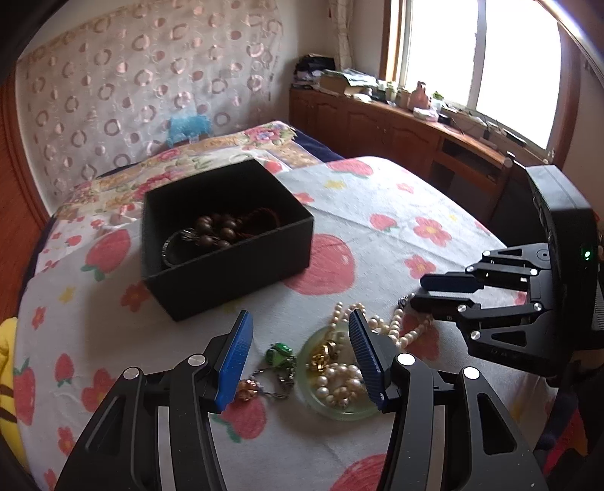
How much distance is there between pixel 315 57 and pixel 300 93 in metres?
0.388

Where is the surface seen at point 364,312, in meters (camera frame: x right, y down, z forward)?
(0.050, 0.044, 0.179)

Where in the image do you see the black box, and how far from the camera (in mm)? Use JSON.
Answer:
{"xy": [227, 272], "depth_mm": 155}

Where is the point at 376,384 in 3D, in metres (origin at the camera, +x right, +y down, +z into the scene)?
(0.027, 0.046, 0.072)

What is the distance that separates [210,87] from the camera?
4.712 feet

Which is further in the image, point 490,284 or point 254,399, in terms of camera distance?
point 490,284

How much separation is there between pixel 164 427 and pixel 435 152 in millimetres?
1413

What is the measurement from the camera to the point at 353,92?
4.432 ft

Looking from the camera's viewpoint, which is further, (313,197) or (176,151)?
(176,151)

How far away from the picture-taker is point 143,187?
85.3cm

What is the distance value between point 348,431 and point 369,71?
2202 mm

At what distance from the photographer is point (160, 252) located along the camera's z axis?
189 mm

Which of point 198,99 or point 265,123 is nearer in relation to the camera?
point 198,99

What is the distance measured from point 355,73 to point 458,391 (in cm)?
199.8

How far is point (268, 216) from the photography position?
0.241 metres

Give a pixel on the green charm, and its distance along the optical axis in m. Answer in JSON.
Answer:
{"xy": [280, 351], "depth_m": 0.147}

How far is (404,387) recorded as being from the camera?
63 millimetres

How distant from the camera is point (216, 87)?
1.453 meters

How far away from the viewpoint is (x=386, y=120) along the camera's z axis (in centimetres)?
119.0
